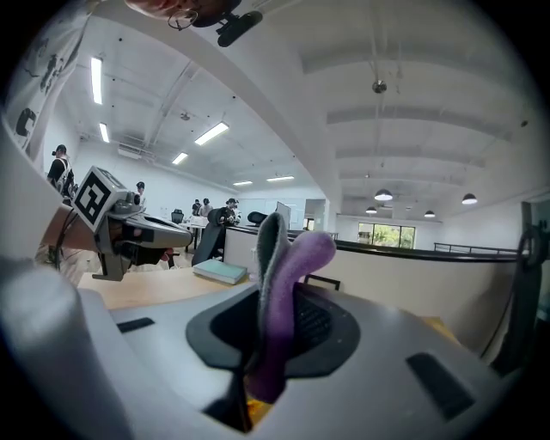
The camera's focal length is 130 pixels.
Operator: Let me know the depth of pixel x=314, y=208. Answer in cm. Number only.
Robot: 493.8
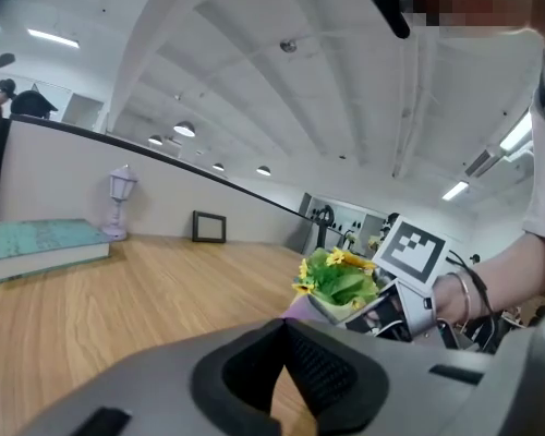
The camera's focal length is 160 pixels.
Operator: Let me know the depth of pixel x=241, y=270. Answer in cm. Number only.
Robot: 44.3
